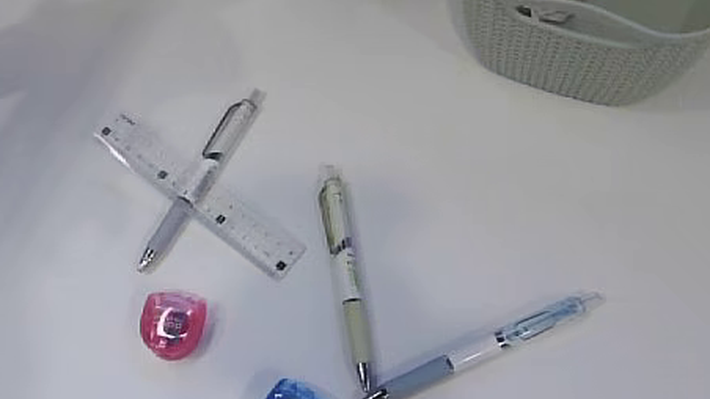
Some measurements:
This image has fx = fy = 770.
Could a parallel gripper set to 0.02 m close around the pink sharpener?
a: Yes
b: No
b
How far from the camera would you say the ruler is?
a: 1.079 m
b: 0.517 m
b
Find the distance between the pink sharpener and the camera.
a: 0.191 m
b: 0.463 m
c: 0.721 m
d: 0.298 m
b
